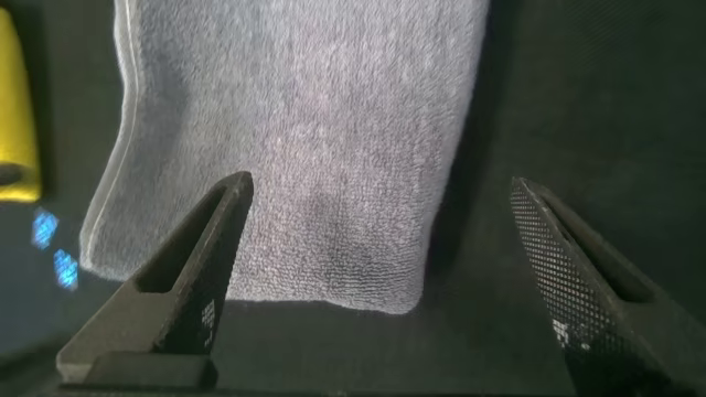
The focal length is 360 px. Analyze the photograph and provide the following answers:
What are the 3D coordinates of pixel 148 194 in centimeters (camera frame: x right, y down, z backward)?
(-9.5, -0.4, -16.7)

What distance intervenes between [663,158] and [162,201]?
22.1 centimetres

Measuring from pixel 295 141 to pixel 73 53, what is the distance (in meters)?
0.190

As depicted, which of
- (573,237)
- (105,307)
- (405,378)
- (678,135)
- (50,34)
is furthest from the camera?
(50,34)

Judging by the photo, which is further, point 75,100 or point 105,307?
point 75,100

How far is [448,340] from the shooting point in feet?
0.622

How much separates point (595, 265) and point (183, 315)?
0.099m

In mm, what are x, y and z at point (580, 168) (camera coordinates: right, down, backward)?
(102, -15, -157)

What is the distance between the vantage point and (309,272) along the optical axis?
155mm

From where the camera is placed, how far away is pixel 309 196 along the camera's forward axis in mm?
157

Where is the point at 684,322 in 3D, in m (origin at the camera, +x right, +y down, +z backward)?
(0.070, 0.025, -0.074)

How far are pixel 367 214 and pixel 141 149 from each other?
0.355 feet

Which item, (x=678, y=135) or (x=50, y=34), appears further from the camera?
(x=50, y=34)

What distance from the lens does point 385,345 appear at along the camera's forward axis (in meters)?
0.202

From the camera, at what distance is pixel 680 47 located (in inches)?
5.57

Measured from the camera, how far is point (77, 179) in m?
0.254

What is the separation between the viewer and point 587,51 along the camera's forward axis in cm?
15.1

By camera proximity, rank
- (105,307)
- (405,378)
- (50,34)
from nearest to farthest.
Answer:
(105,307)
(405,378)
(50,34)

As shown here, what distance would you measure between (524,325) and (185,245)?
16.2 cm

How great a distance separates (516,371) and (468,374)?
0.080 ft

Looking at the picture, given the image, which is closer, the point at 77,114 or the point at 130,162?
the point at 130,162

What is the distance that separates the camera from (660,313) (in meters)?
0.076

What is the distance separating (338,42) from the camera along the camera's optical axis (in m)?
0.150
